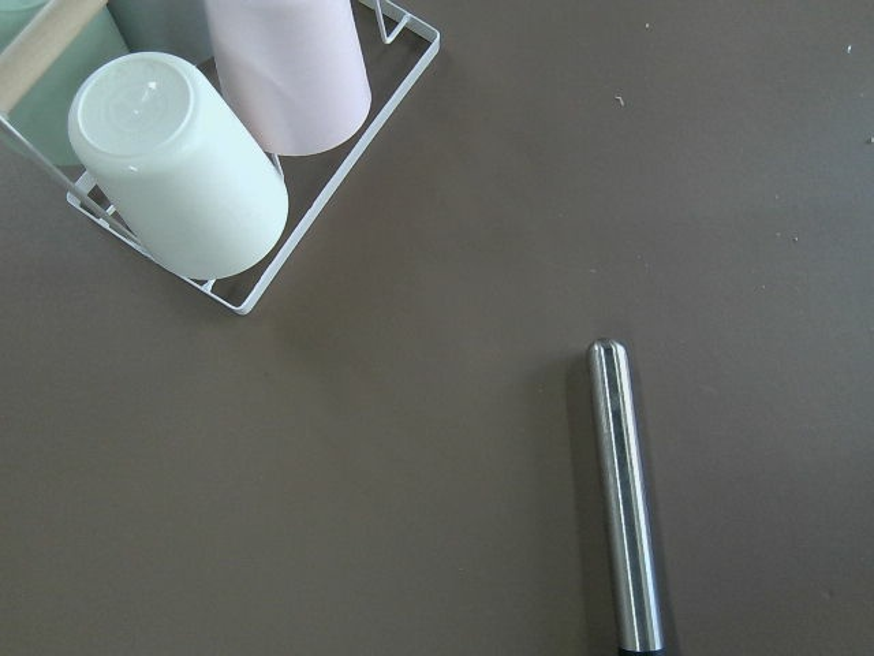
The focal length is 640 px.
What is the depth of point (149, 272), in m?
0.393
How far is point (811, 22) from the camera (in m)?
0.452
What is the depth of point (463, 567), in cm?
36.5
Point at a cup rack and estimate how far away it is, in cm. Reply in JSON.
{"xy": [83, 194], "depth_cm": 30.4}
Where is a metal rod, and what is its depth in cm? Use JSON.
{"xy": [638, 618], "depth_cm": 34.8}
